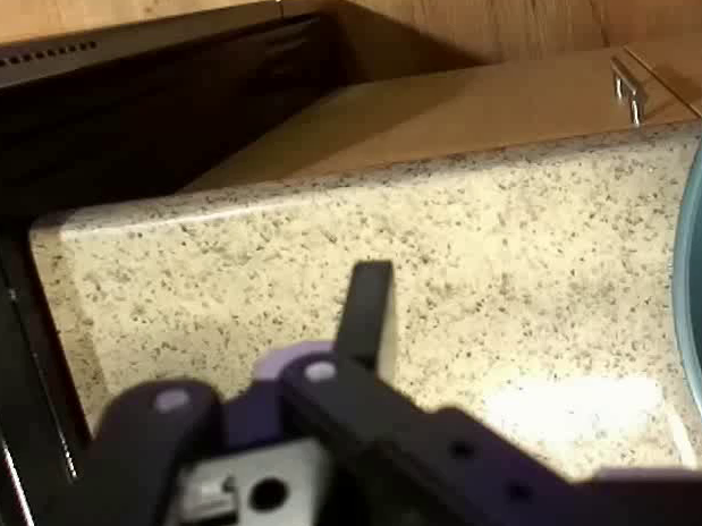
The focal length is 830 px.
At what distance from the camera does the spot at pixel <428, 11> appear? A rough figure will do.
1.2 metres.
From where this photo was taken, how far away is the spot at pixel <459, 10>? A rough figure will do.
1.2 metres.
In this picture, how far from the camera is the spot at pixel <85, 19>? A rough figure will do.
1.3 metres.
